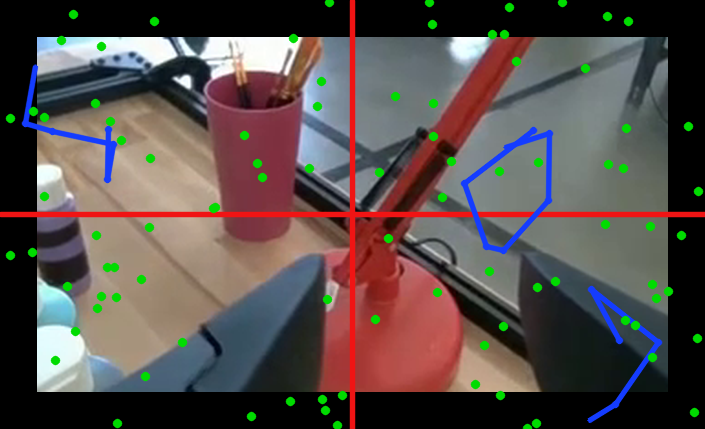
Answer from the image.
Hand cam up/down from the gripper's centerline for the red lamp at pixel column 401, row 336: Down.
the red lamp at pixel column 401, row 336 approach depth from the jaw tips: 9.6 inches.
